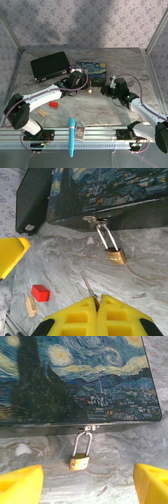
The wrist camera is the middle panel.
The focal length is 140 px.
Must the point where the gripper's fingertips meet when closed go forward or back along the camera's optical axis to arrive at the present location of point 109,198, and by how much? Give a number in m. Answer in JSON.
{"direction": "forward", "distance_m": 0.054}

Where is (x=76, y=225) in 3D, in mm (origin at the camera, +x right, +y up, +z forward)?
(-12, 47, 240)

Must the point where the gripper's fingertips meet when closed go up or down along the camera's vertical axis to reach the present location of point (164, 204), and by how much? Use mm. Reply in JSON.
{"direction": "up", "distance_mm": 75}

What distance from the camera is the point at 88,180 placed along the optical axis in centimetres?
18.2

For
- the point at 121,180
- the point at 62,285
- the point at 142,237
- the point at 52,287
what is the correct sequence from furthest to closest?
the point at 52,287 → the point at 62,285 → the point at 142,237 → the point at 121,180

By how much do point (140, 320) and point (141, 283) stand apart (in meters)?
0.15

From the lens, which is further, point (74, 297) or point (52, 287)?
point (52, 287)

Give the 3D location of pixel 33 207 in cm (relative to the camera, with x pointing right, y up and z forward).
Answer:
(-14.6, 12.7, 40.4)

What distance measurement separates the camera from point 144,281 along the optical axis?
7.49 inches

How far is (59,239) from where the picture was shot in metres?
0.39

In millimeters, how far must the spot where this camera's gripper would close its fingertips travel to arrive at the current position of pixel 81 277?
209

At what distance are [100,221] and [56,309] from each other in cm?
27.7

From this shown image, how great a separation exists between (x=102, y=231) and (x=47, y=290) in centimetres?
24.3

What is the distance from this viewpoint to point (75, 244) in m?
0.33

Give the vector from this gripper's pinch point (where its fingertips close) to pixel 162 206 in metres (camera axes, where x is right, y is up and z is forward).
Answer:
(0.059, 0.075, 0.019)

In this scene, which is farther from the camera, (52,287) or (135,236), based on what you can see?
(52,287)

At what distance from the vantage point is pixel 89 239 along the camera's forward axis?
0.968ft

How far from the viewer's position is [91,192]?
0.568ft

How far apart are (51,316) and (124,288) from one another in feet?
0.55

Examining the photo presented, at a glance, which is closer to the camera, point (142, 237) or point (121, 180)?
point (121, 180)

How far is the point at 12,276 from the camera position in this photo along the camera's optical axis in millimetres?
719

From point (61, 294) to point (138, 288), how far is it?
0.696 ft

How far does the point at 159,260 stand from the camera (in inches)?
7.00

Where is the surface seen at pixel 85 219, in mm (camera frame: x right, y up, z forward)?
(2, 44, 189)

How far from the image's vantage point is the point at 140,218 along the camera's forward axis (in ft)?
0.51

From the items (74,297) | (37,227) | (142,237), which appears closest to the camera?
(142,237)

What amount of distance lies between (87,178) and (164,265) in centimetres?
15.6
